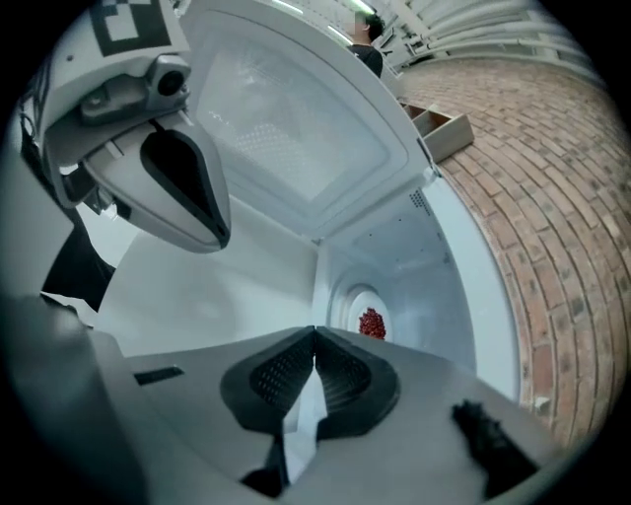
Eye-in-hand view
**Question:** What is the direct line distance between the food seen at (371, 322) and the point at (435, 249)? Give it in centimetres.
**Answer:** approximately 20.5 cm

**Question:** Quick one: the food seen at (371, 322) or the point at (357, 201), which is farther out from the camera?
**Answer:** the food seen at (371, 322)

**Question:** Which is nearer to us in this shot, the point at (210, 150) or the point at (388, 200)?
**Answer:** the point at (210, 150)

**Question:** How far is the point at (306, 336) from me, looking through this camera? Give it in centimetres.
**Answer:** approximately 9.8 cm

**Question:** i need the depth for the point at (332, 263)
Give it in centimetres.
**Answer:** approximately 26.1 cm

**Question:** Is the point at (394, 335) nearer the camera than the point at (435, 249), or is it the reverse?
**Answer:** the point at (435, 249)

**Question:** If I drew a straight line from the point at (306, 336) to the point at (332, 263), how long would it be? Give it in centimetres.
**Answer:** approximately 17.2 cm

